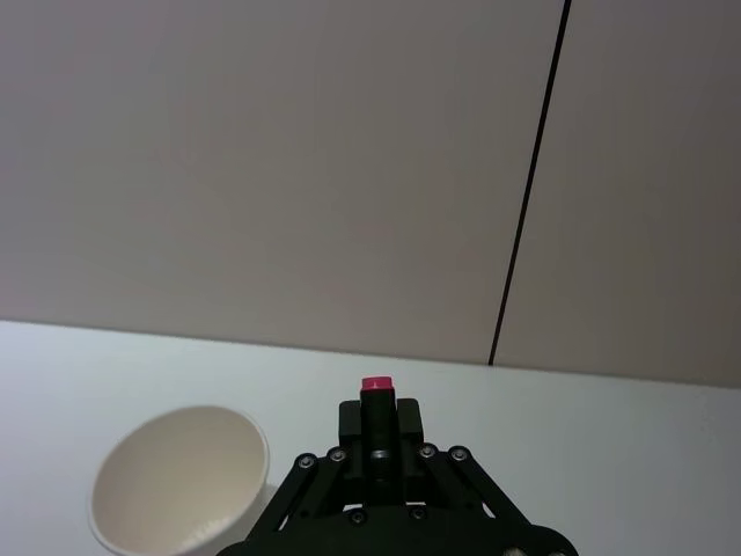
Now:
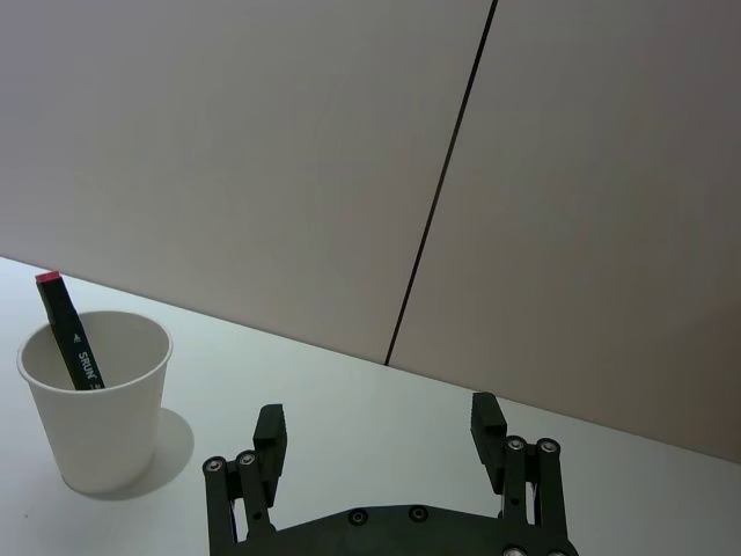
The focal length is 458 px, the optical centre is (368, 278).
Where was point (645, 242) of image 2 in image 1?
out of view
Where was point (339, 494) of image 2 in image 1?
hidden
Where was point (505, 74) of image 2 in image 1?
out of view
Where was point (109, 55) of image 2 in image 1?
[75, 44]
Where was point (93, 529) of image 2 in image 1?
out of view
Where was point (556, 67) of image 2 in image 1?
out of view
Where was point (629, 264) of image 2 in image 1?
out of view
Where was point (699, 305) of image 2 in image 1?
out of view
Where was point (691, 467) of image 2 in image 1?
out of view
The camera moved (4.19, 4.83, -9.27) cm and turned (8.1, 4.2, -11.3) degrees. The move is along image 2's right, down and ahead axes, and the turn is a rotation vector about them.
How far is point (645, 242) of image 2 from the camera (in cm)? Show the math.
Match in image 1: out of view, so can't triangulate
Estimated depth ≈ 41.3 cm
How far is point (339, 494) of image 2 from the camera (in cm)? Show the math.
Match in image 1: hidden, so can't triangulate
Estimated depth ≈ 37.3 cm
